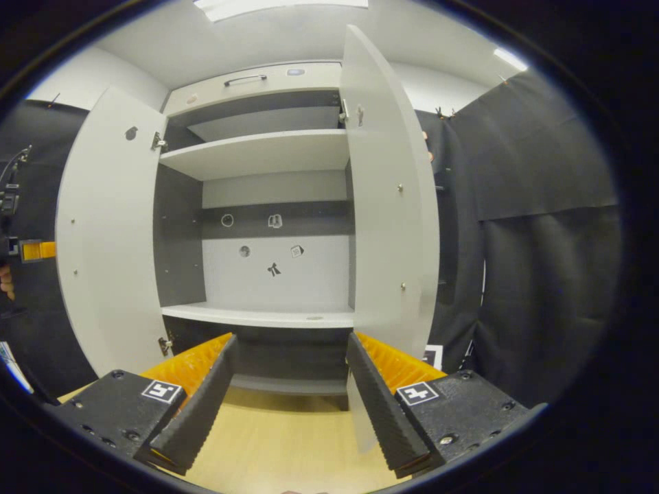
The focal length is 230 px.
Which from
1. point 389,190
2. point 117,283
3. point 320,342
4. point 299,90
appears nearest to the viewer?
point 389,190

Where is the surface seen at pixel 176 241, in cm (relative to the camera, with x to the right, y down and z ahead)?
(-42.8, -2.2, 51.1)

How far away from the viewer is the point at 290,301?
0.687 meters

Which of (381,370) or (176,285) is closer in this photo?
(381,370)

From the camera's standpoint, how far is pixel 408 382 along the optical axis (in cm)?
8.5

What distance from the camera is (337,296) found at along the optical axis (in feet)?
2.247

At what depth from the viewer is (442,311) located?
936 mm

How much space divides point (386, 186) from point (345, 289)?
1.668 ft

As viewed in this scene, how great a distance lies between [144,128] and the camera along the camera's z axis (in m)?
0.317

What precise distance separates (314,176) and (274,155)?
0.582ft

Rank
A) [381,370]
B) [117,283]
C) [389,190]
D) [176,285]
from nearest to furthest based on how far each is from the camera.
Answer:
[381,370] → [389,190] → [117,283] → [176,285]

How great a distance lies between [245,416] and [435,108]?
1823 millimetres

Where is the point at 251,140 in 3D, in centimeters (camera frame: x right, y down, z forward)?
(-15.5, -26.0, 39.6)

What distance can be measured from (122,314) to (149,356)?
0.493 feet

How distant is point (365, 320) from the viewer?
1.120ft

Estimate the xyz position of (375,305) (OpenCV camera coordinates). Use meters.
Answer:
(0.065, 0.088, 0.284)

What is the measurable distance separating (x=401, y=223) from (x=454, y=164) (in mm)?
1048

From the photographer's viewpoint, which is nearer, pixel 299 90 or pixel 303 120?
pixel 299 90

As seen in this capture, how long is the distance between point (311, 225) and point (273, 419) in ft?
2.288

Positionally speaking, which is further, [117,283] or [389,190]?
[117,283]

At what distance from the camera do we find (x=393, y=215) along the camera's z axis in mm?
216

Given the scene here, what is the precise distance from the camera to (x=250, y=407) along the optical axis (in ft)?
1.569

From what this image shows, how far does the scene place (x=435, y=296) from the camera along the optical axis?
15.5 cm
